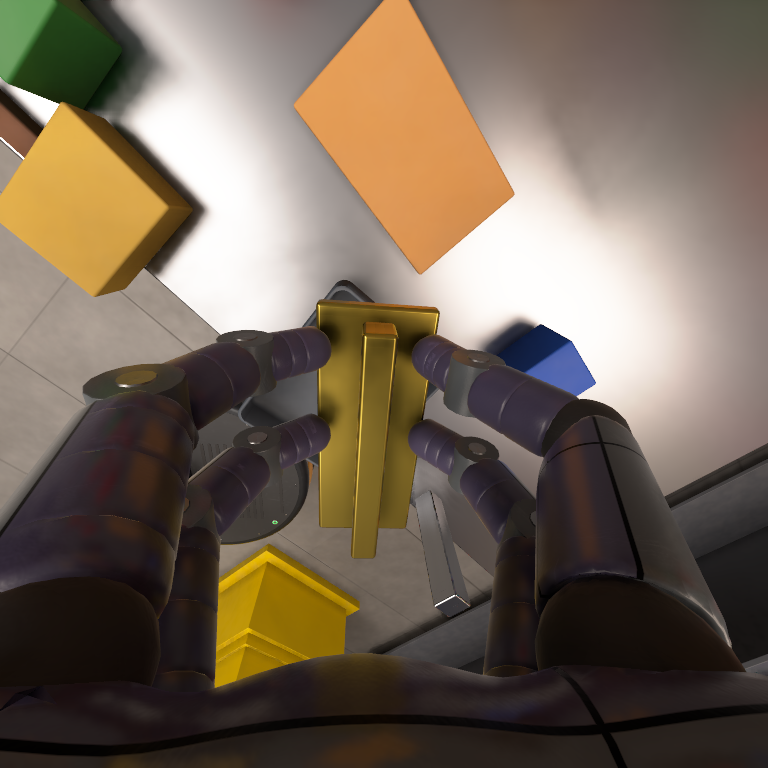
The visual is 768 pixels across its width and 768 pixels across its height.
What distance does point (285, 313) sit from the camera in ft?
0.911

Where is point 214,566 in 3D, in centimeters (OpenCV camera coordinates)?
(-4.8, 5.2, 9.2)

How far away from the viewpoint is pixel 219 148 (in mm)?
225

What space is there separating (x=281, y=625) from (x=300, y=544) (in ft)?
1.020

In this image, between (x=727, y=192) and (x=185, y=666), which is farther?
(x=727, y=192)

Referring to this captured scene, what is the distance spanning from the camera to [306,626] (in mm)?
1461

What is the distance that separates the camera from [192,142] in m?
0.223

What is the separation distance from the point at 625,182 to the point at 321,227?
236 millimetres

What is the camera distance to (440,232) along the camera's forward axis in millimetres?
249

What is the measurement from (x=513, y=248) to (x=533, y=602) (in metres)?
0.255

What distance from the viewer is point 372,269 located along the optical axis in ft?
0.872

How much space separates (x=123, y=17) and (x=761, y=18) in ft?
1.323

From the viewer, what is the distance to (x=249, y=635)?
126.4 cm

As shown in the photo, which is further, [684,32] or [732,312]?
[732,312]

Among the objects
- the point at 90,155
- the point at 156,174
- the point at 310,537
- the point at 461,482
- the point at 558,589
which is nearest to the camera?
the point at 558,589

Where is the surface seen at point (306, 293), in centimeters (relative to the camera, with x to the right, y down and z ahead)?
(-6.5, -7.6, 27.1)

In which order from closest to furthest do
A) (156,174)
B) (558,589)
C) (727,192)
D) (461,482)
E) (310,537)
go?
(558,589) → (461,482) → (156,174) → (727,192) → (310,537)

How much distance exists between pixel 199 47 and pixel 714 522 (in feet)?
7.308

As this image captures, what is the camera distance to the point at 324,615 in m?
1.575

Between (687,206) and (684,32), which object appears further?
(687,206)

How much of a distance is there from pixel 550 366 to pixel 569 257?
95mm

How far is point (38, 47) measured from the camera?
0.545ft

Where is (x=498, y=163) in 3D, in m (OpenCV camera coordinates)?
(0.082, -0.158, 0.232)
